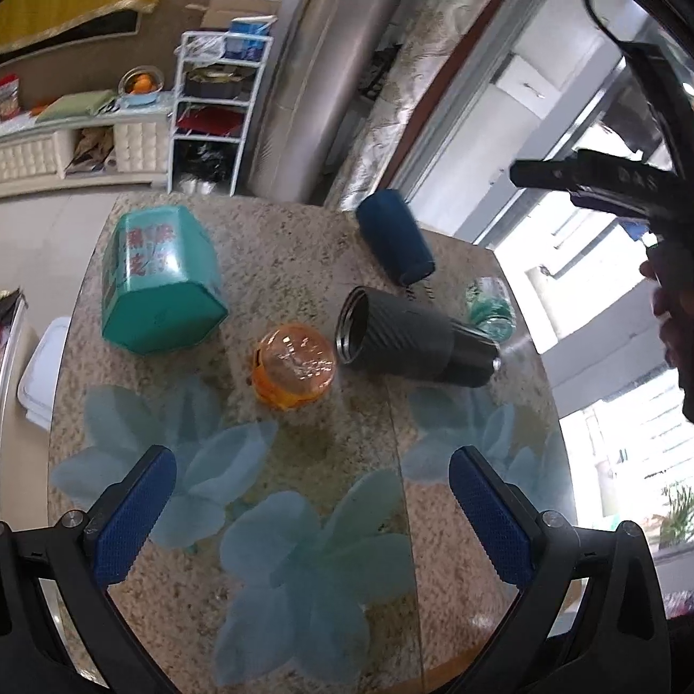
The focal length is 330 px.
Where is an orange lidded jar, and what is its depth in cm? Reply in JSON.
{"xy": [294, 365], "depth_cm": 25.3}
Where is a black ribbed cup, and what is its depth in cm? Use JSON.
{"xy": [409, 338], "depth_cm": 28.1}
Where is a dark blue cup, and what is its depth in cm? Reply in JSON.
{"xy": [395, 242], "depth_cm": 38.2}
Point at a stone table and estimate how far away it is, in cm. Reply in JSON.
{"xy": [239, 613], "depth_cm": 19.9}
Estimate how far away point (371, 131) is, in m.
1.084
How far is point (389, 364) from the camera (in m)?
0.291
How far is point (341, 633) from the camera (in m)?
0.211
